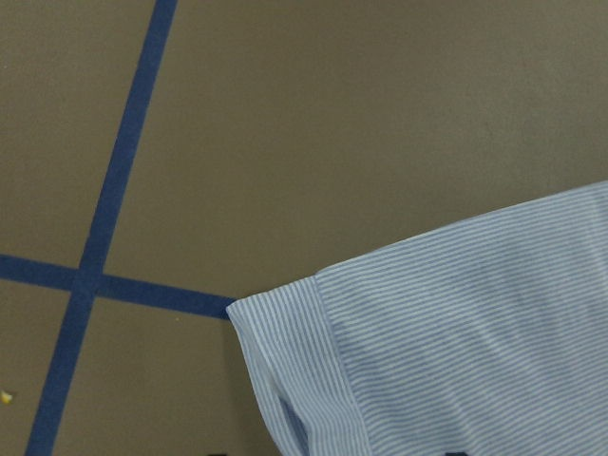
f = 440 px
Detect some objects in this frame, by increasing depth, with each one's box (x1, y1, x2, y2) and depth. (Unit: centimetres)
1. small yellow crumb: [0, 390, 13, 405]; 17.7 cm
2. white striped cloth: [228, 181, 608, 456]; 21.9 cm

